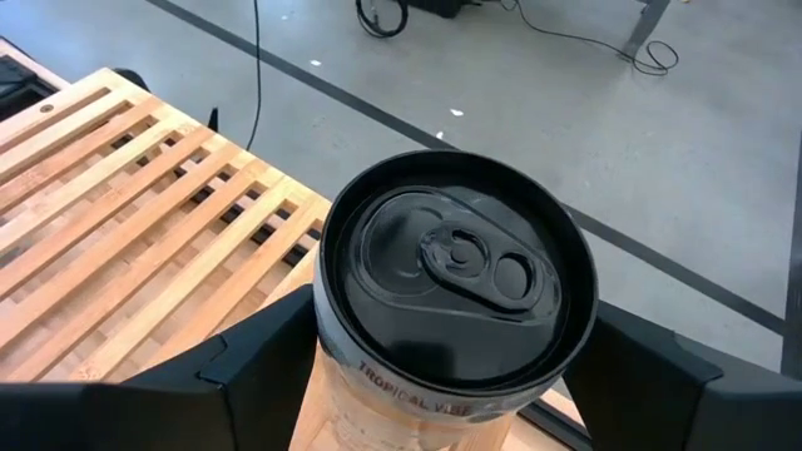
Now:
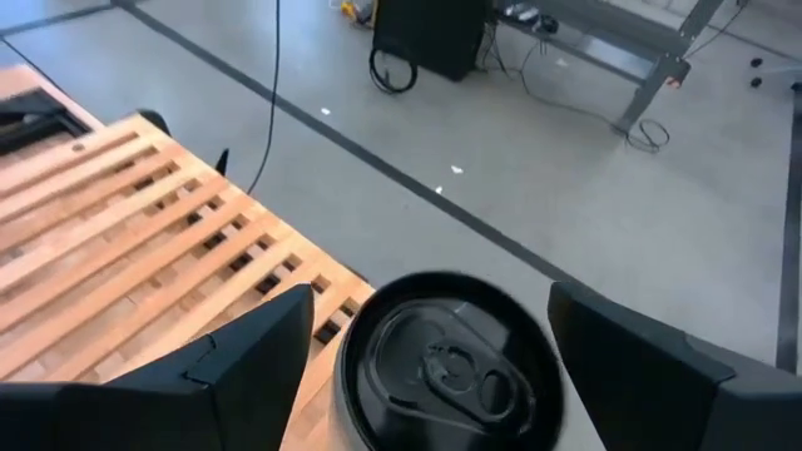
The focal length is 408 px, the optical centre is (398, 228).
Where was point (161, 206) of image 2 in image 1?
[142, 162]
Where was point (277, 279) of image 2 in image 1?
[272, 229]
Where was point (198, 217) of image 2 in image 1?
[183, 171]
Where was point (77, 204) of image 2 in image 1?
[54, 168]
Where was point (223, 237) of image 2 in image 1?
[211, 190]
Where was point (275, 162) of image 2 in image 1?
[268, 120]
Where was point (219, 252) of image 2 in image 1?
[209, 205]
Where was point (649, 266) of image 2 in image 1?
[658, 195]
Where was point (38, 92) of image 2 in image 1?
[5, 59]
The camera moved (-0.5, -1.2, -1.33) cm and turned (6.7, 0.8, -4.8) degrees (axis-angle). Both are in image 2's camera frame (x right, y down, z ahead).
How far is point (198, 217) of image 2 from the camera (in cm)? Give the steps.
Same point in image 1: (183, 171)
Lens distortion: small
Without the rotation = (183, 171) rotated by (-6.7, -0.8, 4.8) degrees = (182, 201)
Disparity in x = 182 - 198 = -16 px
Pixels from centre = 182 - 398 = -216 px
Depth = (focal length * move right - pixels from centre * move ahead) / disparity = (408 * (-0.5) - (-216) * (-1.33)) / (-16) = (-204 - 287.28) / (-16) = -491.28 / (-16) = 30.7 cm
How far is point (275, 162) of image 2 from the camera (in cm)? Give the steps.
Same point in image 1: (268, 120)
Lens distortion: small
Without the rotation = (268, 120) rotated by (-6.7, -0.8, 4.8) degrees = (272, 159)
Disparity in x = 272 - 275 = -3 px, too small to triangulate
Depth by eye ≈ 175.9 cm
